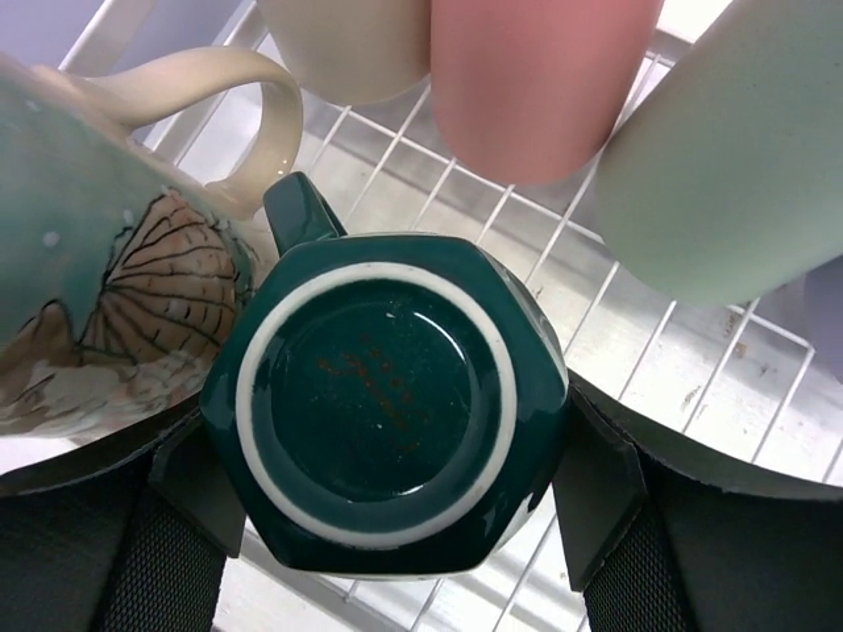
(1) Suppose a depth-based mist overlay is applied to the picture. Which of the beige cup or the cream shell-print mug @ (106, 263) would be hidden less by the mist?
Solution: The cream shell-print mug
(2) A person faces the camera. To push the dark green hexagonal ceramic mug @ (382, 408) toward the cream shell-print mug @ (106, 263), which way should they slide it, their left or right?
Solution: Right
(3) Switching sharp focus from the dark green hexagonal ceramic mug @ (382, 408) to the beige cup, should the focus distance move farther or nearer?
Solution: Farther
(4) To slide the cream shell-print mug @ (106, 263) to the nearest side edge of the photo, which way should it move, left or right?
Solution: Left
